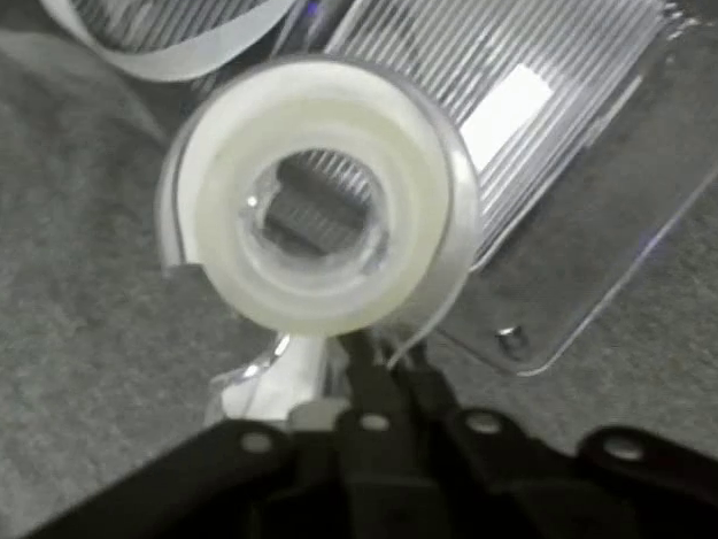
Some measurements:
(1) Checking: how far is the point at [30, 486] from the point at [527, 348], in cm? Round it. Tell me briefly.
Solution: About 19 centimeters.
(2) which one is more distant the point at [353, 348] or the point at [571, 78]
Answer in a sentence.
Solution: The point at [571, 78] is the farther one.
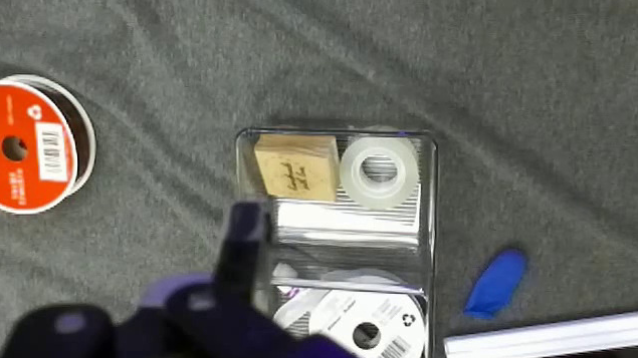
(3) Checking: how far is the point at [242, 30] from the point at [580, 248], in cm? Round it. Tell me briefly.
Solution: About 28 centimeters.
